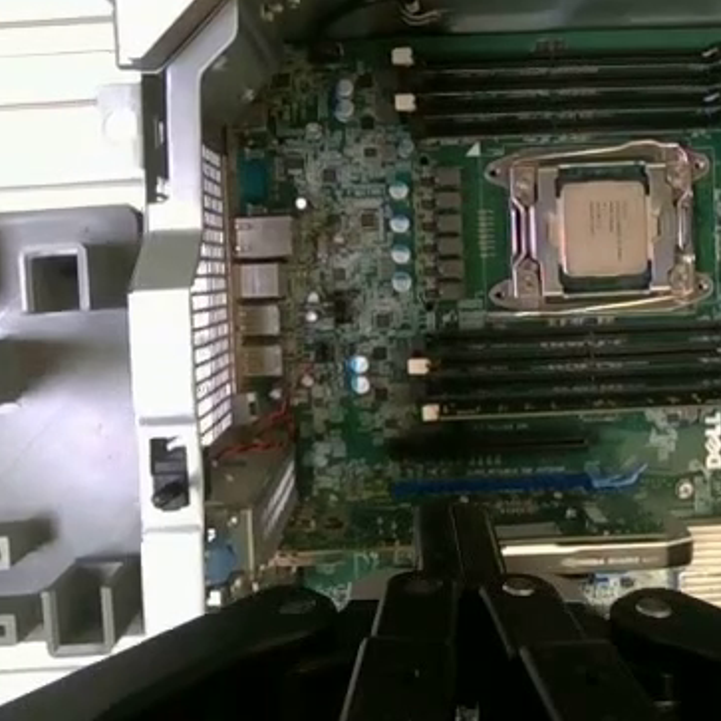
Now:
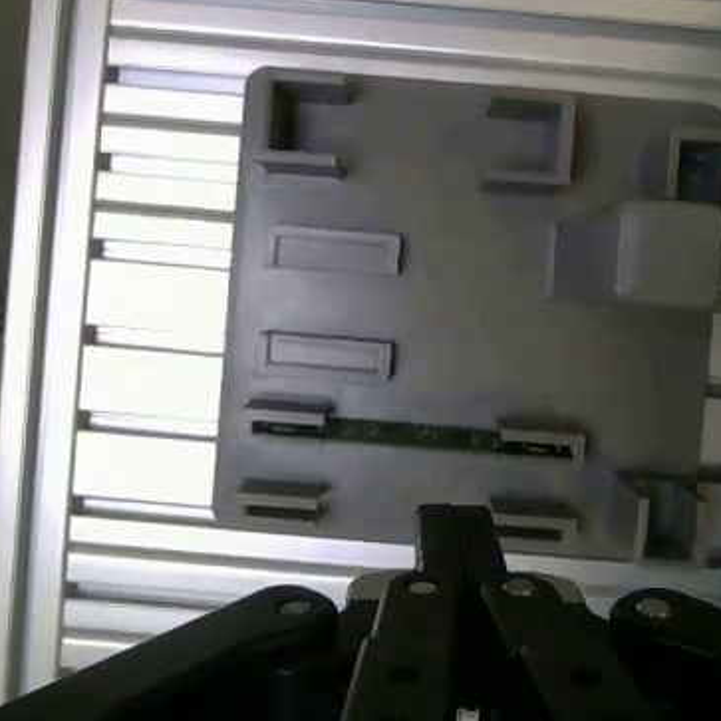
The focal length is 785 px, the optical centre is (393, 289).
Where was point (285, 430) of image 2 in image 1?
out of view
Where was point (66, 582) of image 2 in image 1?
out of view
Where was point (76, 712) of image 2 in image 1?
on the gripper
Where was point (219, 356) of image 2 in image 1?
out of view
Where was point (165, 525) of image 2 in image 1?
out of view
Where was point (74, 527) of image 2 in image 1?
out of view
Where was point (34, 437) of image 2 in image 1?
out of view
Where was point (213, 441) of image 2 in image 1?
out of view
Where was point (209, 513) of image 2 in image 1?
out of view
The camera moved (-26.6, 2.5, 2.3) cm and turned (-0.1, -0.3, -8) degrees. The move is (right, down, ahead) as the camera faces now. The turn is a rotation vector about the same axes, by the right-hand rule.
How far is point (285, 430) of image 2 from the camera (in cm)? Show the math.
Same point in image 1: out of view, so can't triangulate
Estimated depth ≈ 32.9 cm
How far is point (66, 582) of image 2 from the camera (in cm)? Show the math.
Same point in image 1: out of view, so can't triangulate
Estimated depth ≈ 36.3 cm
